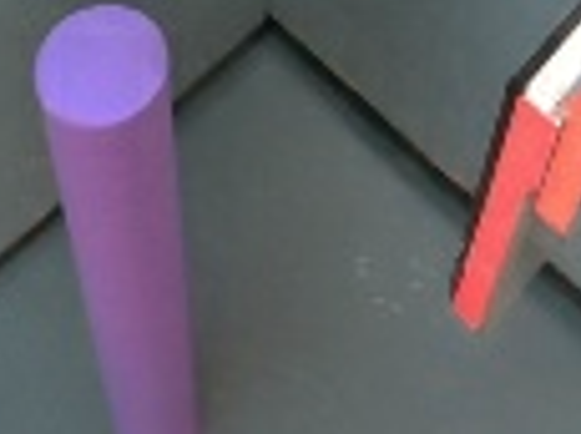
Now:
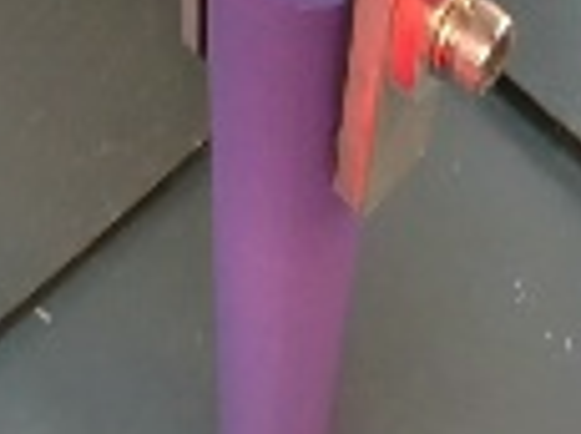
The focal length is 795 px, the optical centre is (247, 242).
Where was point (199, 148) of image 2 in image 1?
hidden
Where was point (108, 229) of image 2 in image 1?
[36, 227]
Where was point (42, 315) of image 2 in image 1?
out of view
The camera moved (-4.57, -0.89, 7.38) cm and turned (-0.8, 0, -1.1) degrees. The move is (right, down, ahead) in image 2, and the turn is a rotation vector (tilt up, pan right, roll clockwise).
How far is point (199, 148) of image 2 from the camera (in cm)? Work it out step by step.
Match in image 1: hidden, so can't triangulate
Estimated depth ≈ 30.4 cm
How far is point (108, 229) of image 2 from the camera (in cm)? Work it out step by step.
Match in image 1: (36, 227)
Lens distortion: small
Without the rotation = (36, 227) rotated by (0.8, 0, 1.1) degrees = (36, 212)
Disparity in x = 36 - 108 = -72 px
Pixels from centre = 36 - 247 = -211 px
Depth = (focal length * move right - pixels from centre * move ahead) / disparity = (795 * (-4.57) - (-211) * 7.38) / (-72) = (-3633.15 - (-1557.18)) / (-72) = -2075.97 / (-72) = 28.8 cm
